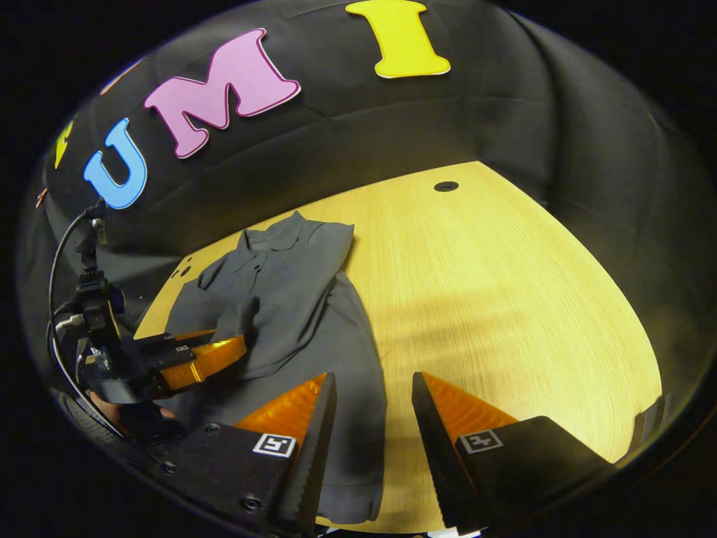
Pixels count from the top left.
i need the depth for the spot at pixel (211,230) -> 26.6 inches
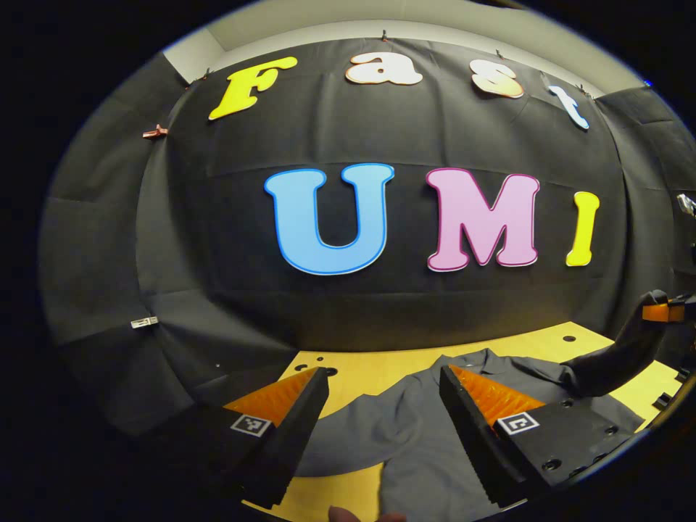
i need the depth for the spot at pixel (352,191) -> 22.8 inches
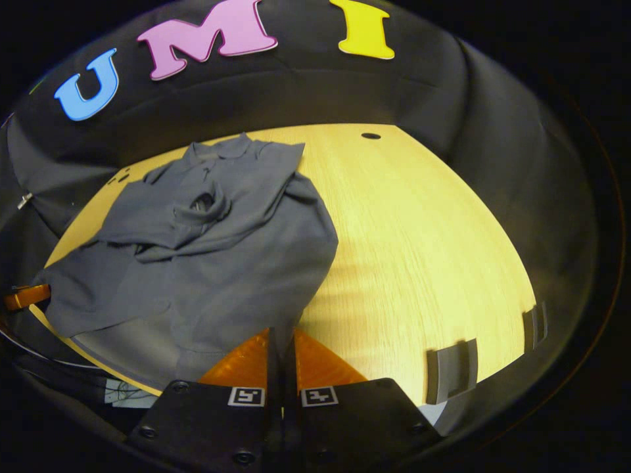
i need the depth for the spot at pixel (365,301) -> 8.1 inches
